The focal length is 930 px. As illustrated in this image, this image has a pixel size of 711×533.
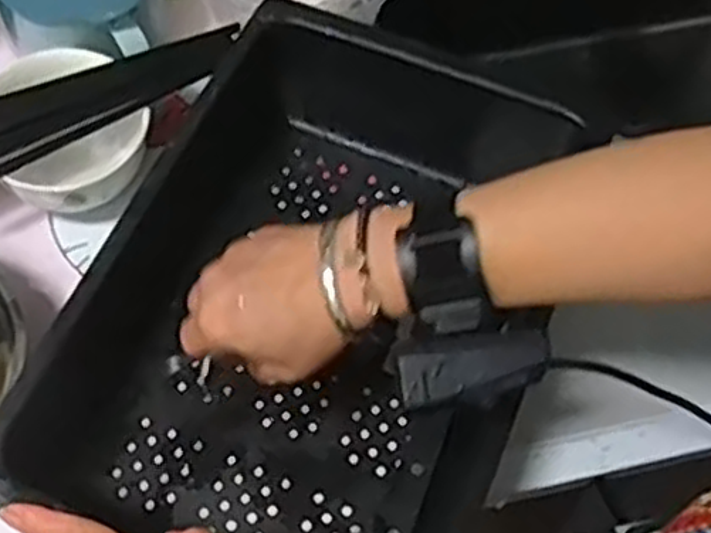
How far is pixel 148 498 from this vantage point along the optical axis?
0.528 m

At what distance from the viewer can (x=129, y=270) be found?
62.7 centimetres

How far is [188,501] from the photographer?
53.0cm

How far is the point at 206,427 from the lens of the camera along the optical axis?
21.84 inches

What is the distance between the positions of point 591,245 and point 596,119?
0.606 meters

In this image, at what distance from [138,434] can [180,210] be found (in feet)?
0.557

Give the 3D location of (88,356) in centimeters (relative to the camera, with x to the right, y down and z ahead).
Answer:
(-17.6, 5.9, 59.9)

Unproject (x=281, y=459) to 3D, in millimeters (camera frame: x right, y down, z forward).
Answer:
(-44, 116, 545)

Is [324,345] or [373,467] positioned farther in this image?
[373,467]

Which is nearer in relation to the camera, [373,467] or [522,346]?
[522,346]

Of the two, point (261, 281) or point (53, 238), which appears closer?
point (261, 281)

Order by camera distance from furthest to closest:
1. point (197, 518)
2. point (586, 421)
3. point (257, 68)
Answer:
point (257, 68) → point (586, 421) → point (197, 518)

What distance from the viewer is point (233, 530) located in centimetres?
52.2

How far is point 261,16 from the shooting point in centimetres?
61.3

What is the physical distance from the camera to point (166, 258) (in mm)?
637

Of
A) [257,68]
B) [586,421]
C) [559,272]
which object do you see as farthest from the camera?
[257,68]

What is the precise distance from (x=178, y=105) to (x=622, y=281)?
15.04 inches

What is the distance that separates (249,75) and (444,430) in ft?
0.946

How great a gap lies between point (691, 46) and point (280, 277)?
0.711 m

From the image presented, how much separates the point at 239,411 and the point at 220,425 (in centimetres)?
1.4

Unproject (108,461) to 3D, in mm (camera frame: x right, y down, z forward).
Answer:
(-147, 116, 537)

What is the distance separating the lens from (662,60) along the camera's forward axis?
99.9cm

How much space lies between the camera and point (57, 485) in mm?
521
